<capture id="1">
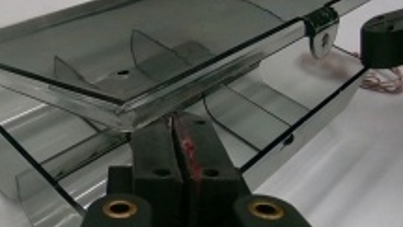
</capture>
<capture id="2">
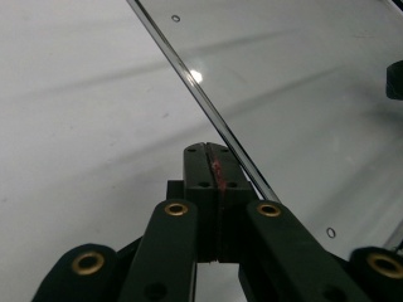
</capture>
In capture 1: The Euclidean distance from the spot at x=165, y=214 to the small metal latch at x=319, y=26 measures 137 mm.
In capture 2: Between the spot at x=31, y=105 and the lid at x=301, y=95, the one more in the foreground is the spot at x=31, y=105.
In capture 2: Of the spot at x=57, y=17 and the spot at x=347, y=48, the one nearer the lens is the spot at x=57, y=17.
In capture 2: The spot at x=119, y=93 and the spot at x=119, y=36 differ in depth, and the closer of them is the spot at x=119, y=93.
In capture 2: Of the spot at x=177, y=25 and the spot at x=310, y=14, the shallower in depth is the spot at x=177, y=25.
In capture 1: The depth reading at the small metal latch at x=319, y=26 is 188 mm.
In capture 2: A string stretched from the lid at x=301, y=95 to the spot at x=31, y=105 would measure 180 mm.
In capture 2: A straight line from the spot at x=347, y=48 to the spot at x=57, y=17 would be 262 mm long.
